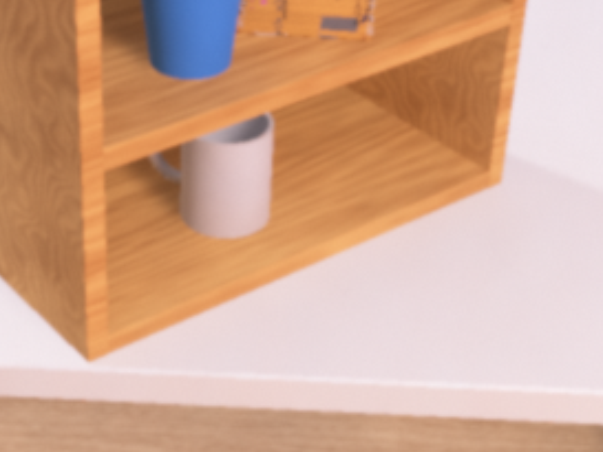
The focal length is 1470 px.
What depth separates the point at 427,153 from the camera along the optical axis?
4.040 feet

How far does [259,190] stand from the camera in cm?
110.3

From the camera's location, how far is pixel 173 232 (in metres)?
1.115

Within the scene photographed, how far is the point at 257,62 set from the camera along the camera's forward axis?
40.59 inches

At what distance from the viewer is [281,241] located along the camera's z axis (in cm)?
111.3

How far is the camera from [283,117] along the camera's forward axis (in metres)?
1.269

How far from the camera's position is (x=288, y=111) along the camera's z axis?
127.9 cm

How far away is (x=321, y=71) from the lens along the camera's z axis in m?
1.024
